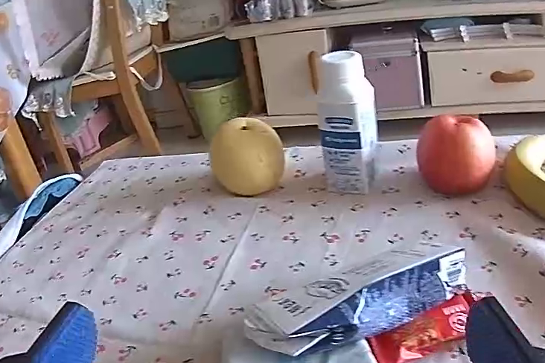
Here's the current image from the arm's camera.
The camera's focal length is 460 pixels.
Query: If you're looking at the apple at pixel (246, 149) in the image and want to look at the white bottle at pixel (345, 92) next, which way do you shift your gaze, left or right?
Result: right
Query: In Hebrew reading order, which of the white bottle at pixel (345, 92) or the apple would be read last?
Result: the apple
